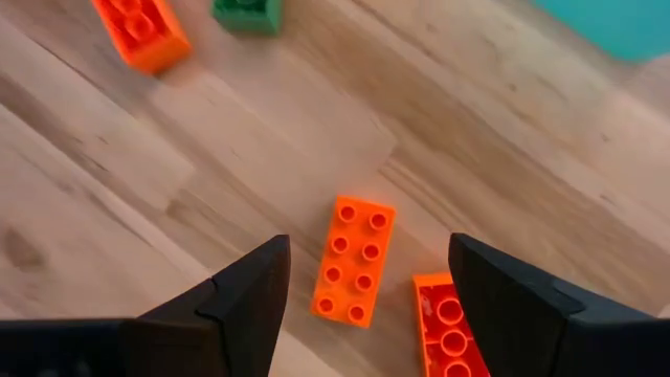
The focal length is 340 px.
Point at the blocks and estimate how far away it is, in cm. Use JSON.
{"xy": [354, 261], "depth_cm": 17.5}
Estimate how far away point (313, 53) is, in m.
0.199
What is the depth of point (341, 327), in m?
0.197
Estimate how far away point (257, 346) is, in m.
0.078
